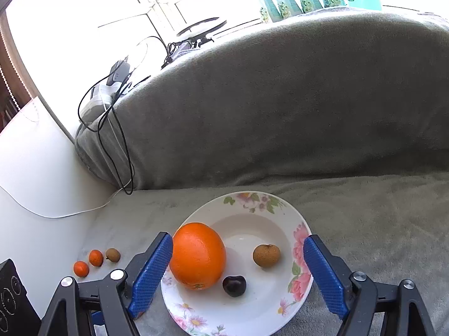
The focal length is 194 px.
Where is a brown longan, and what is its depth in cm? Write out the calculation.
Location: (266, 255)
Endpoints: (252, 256), (281, 256)
Span in pixels = 281 - 252 = 29 px
True span ≈ 2.9 cm
Depth = focal length × true span / span in pixels = 194 × 2.9 / 29 = 19.4 cm
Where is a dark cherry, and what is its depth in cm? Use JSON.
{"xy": [234, 285], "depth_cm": 17.8}
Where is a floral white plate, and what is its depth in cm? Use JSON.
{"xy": [260, 319], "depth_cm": 14.5}
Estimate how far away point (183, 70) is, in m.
0.194
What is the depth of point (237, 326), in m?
0.148
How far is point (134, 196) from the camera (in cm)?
41.1
